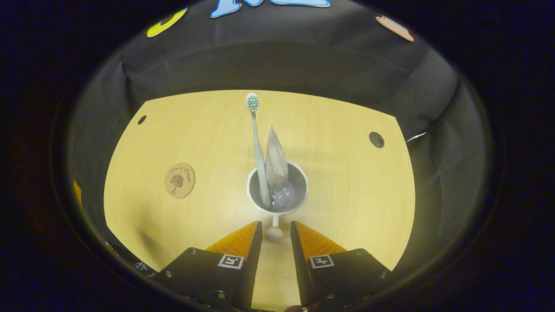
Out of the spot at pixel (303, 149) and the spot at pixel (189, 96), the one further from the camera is the spot at pixel (189, 96).
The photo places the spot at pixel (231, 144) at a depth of 32.0 centimetres.
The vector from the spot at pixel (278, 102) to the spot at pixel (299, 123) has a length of 11.0 centimetres.
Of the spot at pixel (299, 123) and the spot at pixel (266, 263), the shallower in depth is the spot at pixel (266, 263).
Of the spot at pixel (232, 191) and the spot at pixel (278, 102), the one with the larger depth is the spot at pixel (278, 102).
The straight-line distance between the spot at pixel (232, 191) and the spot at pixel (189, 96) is 46.2 centimetres.
